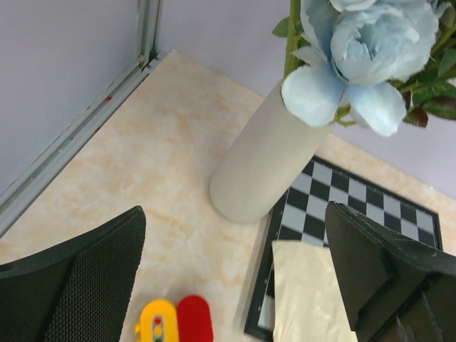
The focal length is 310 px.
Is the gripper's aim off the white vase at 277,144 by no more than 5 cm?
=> no
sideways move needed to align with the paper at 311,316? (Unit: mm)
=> 90 mm to the right
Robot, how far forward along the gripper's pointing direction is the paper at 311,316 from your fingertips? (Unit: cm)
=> 2.8 cm
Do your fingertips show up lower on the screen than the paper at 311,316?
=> no
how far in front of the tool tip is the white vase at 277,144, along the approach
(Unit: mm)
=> 143 mm
